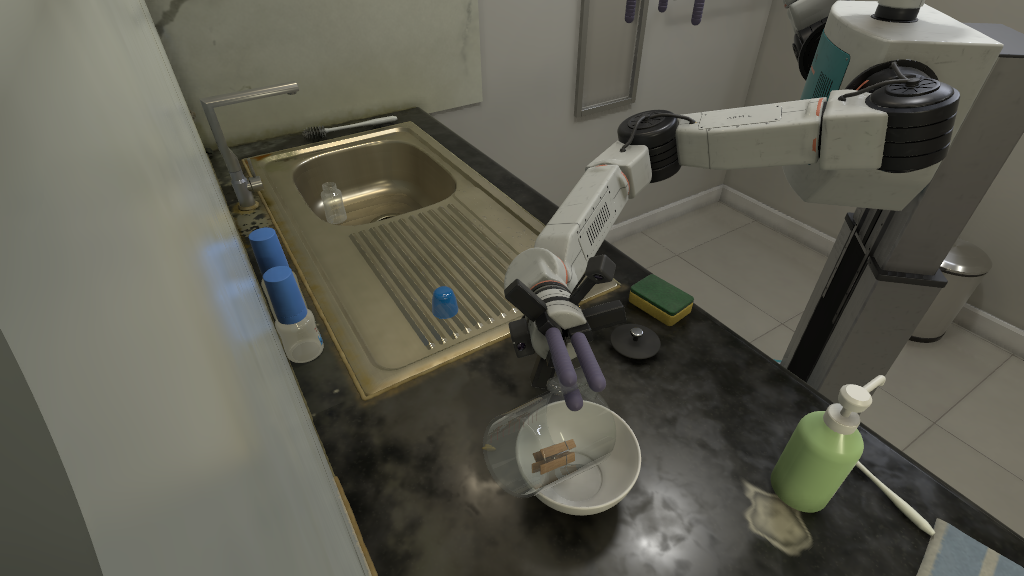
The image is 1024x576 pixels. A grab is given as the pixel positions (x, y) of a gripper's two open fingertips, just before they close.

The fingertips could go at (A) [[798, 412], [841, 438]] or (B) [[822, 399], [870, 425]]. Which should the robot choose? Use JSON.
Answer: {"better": "B", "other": "misses"}

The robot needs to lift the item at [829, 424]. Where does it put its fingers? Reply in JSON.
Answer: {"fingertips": [[815, 399], [876, 419]]}

